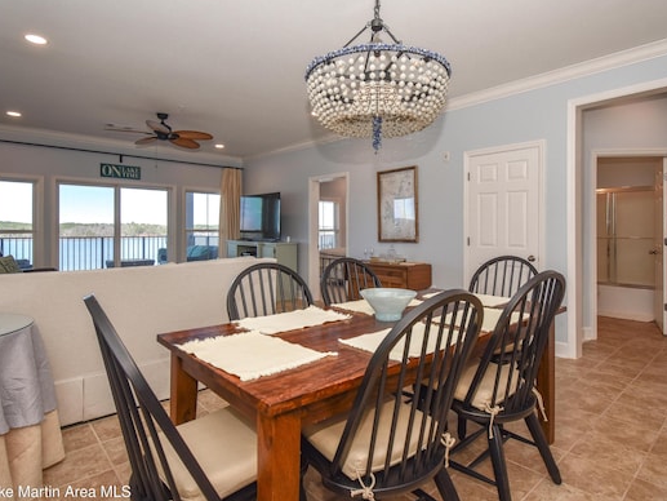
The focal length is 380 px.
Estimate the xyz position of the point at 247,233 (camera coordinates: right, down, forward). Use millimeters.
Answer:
(-1550, -324, 6971)

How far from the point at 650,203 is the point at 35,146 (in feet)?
28.4

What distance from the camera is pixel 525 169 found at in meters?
3.53

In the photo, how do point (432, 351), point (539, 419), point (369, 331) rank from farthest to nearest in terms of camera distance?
point (539, 419), point (369, 331), point (432, 351)

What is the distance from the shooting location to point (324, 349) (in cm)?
144

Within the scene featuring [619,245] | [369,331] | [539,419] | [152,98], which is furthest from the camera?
[619,245]

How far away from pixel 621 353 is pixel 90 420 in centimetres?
424

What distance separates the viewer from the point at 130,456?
1017mm

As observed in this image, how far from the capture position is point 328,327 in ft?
5.73

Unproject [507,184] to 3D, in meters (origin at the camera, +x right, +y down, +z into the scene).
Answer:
(1.69, -0.65, 3.66)

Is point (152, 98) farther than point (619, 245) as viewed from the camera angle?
No

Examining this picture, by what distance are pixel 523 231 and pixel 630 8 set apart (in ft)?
6.03

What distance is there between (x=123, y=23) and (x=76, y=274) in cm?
171

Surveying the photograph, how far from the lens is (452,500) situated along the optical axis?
1.27 metres

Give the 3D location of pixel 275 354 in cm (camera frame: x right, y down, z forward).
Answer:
(-20, 36, 136)

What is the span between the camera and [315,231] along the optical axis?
6.14 meters

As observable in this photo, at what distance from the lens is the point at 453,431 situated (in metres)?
2.24

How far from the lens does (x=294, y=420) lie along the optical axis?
1.07 m

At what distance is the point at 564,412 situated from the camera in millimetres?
2416

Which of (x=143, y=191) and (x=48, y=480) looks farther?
(x=143, y=191)

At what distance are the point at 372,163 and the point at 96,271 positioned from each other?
3.56 meters

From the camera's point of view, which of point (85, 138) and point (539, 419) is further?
point (85, 138)

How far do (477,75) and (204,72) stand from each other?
2.47 meters
